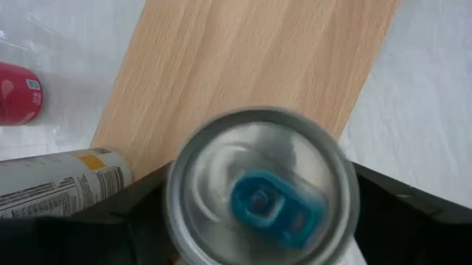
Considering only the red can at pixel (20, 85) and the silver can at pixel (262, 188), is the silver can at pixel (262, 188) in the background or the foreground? the foreground
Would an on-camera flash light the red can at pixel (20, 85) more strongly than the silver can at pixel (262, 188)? no
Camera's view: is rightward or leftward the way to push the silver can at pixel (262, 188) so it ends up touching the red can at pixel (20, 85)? leftward
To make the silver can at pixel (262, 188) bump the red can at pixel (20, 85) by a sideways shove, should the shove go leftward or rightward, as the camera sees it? leftward
